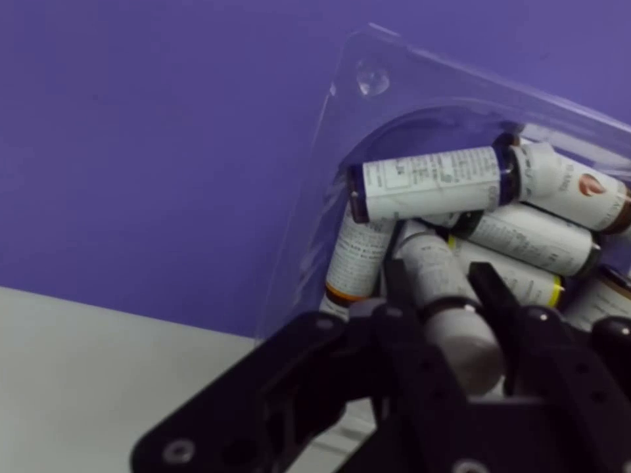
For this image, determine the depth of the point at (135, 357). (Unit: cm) Roughly 28.5 centimetres.
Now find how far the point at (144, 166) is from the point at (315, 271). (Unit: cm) Roughly 9.8 centimetres.
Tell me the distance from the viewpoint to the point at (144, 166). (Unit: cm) Roughly 24.2 centimetres.
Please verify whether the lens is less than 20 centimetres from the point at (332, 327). Yes.
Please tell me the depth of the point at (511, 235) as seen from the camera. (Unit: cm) Roughly 20.3 centimetres.
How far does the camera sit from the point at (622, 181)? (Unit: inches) Roughly 7.9 inches.
